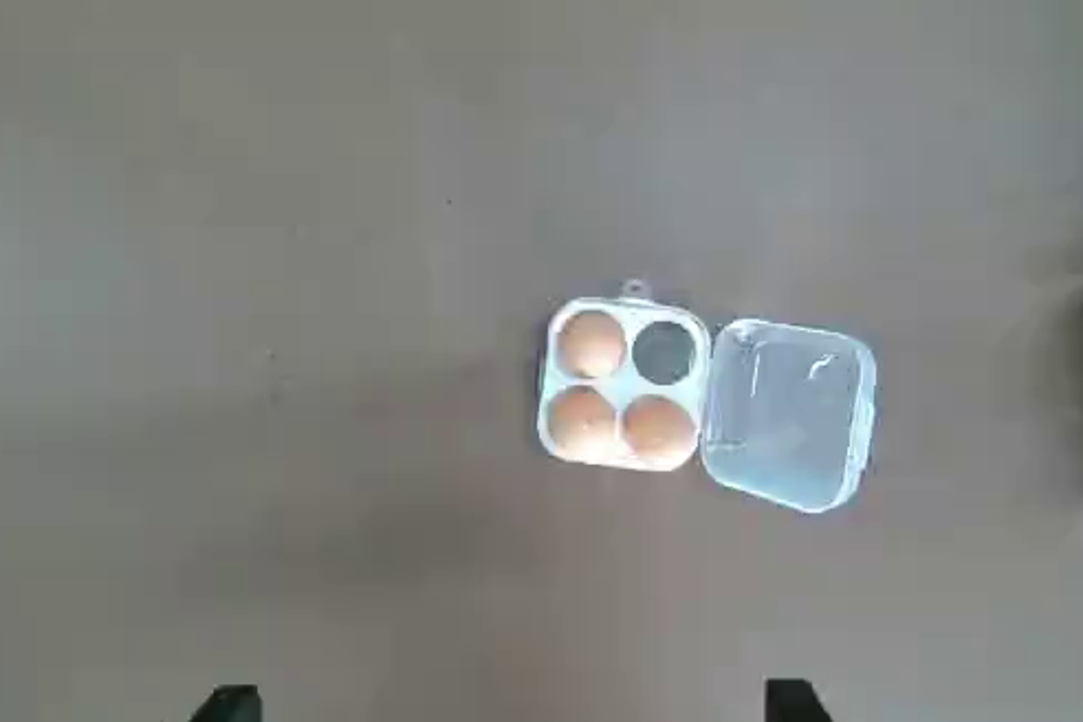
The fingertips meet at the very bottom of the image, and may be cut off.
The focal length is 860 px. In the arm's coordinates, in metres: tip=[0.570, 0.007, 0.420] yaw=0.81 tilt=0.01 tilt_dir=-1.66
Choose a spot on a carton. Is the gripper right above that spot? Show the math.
Carton: pixel (703, 406)
Going straight down, the gripper lands at: (561, 403)
Error right in the image: about 0.088 m
Error up in the image: about -0.002 m
Image right, in the arm's axes = (cos(yaw), sin(yaw)) = (cos(0.81), sin(0.81)) = (0.689, 0.724)
Image up, in the arm's axes = (-sin(yaw), cos(yaw)) = (-0.724, 0.689)
Move = error right * image right + error up * image up = 0.088 * (0.689, 0.724) + (-0.002) * (-0.724, 0.689) = (0.062, 0.062) m
Goal = tip + move = (0.570, 0.007) + (0.062, 0.062) = (0.632, 0.069) m
Distance to move = sqrt(0.062^2 + 0.062^2) = 0.088 m
Lined up (within 0.02 m)? 0.088 >= 0.02, so no
